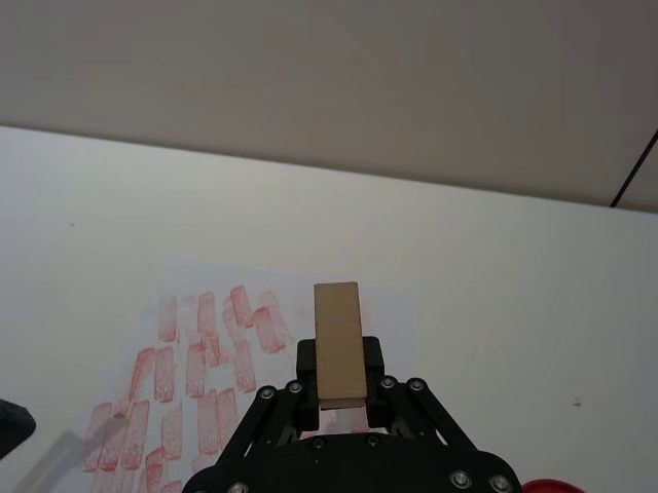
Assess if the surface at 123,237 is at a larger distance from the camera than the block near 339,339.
yes
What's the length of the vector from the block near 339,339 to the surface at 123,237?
That's roughly 293 mm.
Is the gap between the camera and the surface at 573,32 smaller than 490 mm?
yes
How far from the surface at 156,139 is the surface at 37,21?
Roughly 155 mm.
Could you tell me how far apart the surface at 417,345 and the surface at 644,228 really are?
247 mm or so.
